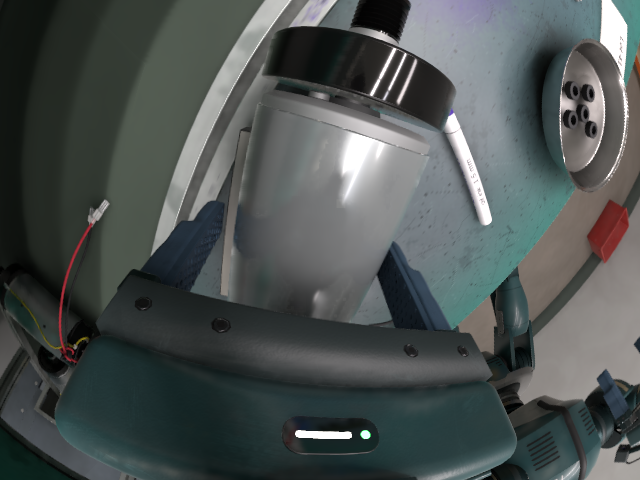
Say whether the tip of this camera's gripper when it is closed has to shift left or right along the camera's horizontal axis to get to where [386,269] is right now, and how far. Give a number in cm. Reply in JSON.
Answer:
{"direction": "right", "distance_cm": 4.7}

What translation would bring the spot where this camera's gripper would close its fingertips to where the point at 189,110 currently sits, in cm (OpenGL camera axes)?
(-8.6, 9.2, -0.5)

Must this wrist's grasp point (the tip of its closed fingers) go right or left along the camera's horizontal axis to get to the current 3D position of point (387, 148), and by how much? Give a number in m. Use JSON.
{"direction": "right", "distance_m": 0.031}

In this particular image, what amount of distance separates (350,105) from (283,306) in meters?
0.09

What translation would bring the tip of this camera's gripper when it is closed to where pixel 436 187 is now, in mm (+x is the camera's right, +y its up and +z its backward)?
(105, 40, -42)

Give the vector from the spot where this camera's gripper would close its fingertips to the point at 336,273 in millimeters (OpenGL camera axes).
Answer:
(16, -16, 53)

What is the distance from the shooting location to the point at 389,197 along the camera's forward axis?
3.44 inches

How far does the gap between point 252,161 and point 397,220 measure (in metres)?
0.06

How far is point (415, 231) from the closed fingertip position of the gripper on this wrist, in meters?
0.11

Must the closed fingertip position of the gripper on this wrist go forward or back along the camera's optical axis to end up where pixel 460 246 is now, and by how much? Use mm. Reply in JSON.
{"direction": "forward", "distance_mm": 73}

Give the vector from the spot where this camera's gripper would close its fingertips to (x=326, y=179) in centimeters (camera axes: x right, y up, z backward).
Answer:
(1.2, 1.6, 7.3)

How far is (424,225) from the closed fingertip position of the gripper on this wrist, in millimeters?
118

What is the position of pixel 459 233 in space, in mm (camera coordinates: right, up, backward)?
(130, 6, -218)

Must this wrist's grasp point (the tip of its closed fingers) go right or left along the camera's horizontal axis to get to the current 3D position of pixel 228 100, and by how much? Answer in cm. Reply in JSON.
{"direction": "left", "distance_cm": 5.4}

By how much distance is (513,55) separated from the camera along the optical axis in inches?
5.22

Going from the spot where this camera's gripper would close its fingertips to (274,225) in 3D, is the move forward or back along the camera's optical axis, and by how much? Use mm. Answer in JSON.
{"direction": "back", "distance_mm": 60}

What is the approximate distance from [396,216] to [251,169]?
0.06 metres

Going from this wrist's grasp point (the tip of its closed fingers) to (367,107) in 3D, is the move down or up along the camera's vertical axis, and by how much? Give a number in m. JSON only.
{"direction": "up", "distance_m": 0.053}

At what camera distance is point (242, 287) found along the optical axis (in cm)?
11.5

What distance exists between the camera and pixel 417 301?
0.11 meters
